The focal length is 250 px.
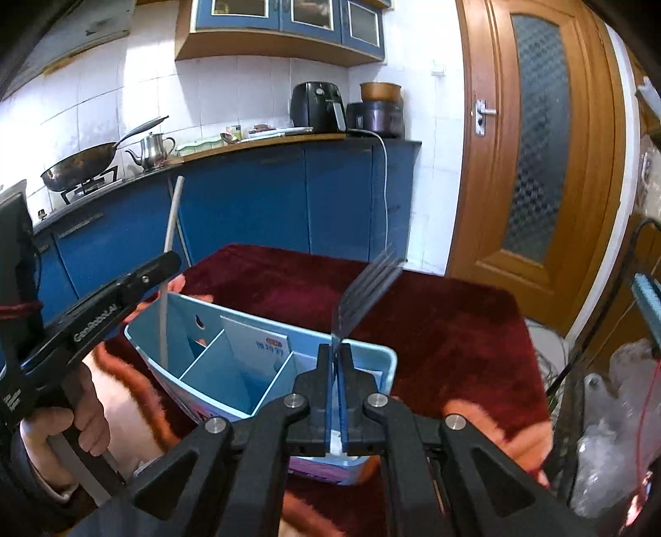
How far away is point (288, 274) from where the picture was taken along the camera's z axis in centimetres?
39.3

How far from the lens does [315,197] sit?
0.911 m

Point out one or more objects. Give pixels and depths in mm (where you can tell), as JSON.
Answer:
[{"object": "box", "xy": [265, 368], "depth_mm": 180}, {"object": "metal fork", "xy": [363, 298]}, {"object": "stick", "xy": [169, 247], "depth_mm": 175}, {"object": "dark red cloth", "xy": [433, 314], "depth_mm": 306}]

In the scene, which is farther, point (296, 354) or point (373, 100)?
point (373, 100)

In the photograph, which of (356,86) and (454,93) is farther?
(356,86)

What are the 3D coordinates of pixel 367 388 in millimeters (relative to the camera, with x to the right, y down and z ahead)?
(13, 38, 88)

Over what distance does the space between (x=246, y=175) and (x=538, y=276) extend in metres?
1.336

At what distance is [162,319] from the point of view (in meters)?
0.173

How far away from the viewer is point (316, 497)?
13.9 centimetres

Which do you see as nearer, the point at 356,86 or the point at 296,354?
the point at 296,354

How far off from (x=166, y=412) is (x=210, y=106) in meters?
1.229

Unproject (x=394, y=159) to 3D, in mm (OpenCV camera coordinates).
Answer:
(317, -639, 1127)

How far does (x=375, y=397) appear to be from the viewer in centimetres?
7.9

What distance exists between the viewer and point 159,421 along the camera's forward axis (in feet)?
0.591

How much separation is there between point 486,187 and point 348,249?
0.743 metres

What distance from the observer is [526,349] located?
0.240 m

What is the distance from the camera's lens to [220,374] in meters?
0.177

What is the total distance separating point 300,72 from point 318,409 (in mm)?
1570
